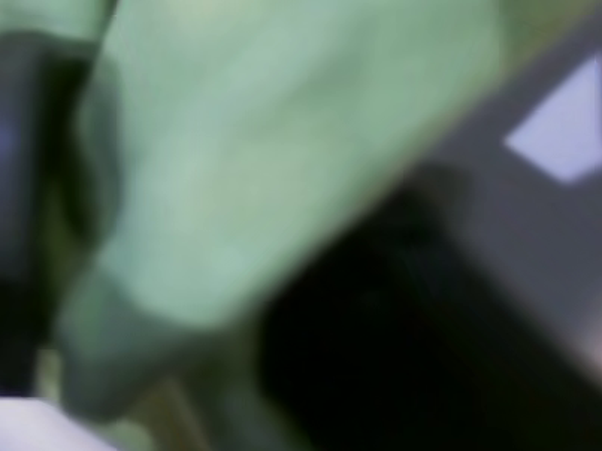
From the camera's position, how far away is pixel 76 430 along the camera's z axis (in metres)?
0.180

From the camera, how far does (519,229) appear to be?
117mm

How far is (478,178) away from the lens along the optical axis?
11.6 centimetres

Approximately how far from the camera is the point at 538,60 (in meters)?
0.107

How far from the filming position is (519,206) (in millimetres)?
116

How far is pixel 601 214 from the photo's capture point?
113 millimetres
